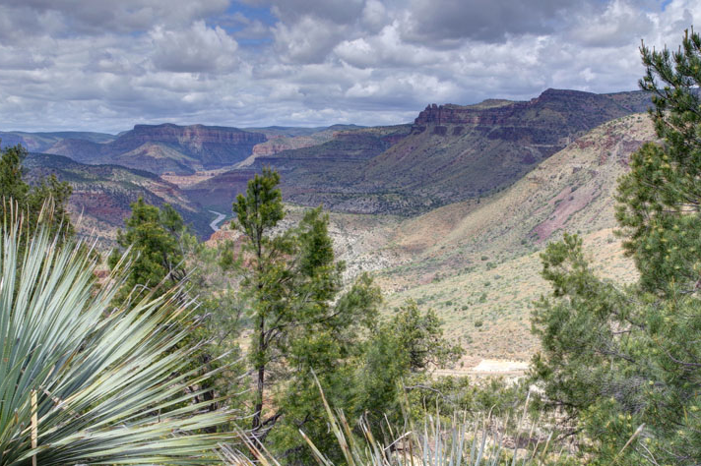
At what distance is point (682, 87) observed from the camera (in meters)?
6.10

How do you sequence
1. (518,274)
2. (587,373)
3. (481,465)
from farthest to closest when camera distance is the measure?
(518,274), (587,373), (481,465)

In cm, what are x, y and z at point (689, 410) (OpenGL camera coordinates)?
(273, -143, -366)

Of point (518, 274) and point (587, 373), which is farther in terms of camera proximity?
point (518, 274)

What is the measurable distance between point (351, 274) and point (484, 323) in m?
35.2

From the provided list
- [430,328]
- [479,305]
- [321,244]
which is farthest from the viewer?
[479,305]

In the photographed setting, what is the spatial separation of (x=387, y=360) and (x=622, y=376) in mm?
4207

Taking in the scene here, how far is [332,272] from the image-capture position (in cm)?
904

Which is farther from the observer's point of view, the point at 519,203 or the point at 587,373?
the point at 519,203

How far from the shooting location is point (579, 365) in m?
6.57

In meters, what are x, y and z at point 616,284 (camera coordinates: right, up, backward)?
(4.84, -0.94, -8.37)

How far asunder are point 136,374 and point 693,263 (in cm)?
497

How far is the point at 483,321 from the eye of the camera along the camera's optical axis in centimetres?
2665

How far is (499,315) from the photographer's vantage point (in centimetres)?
2727

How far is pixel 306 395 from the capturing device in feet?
24.2

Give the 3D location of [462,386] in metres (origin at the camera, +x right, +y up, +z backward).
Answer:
(2.60, -3.58, -10.75)

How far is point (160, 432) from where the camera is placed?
2.88 m

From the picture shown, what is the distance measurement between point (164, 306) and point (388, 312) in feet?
114

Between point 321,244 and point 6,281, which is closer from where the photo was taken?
point 6,281

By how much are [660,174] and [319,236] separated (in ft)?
17.9

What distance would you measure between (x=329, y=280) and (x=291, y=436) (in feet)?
9.11

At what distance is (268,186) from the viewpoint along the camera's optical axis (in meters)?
8.76

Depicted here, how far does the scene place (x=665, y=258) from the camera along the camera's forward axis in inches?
222
